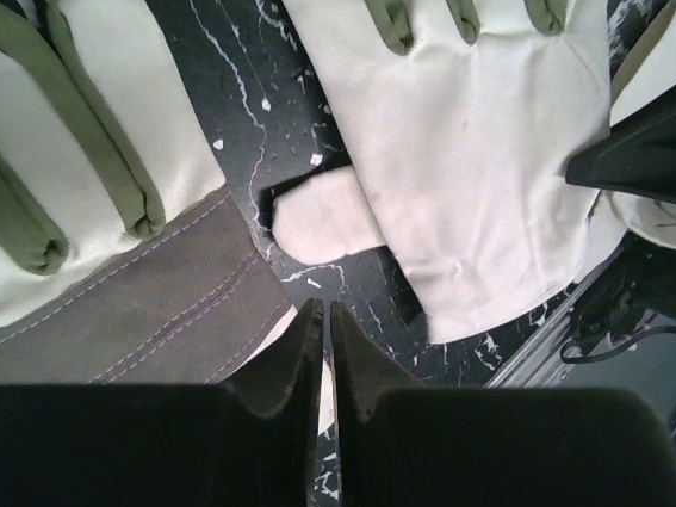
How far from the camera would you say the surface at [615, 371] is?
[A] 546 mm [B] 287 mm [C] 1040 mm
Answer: A
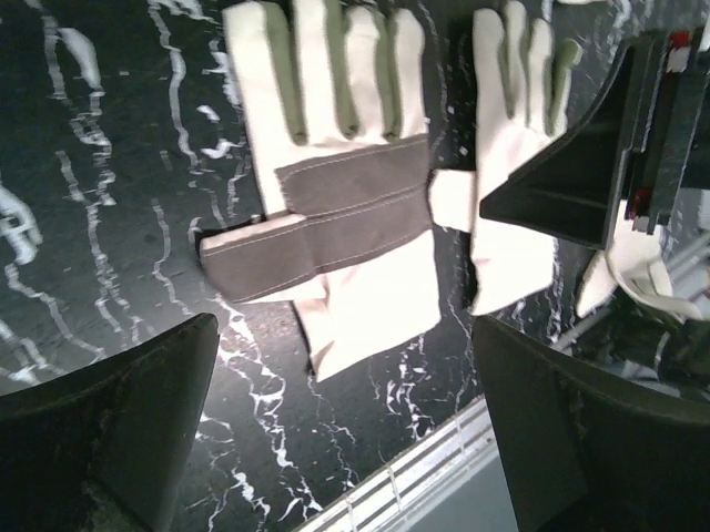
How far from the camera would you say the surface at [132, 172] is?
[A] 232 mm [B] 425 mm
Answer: A
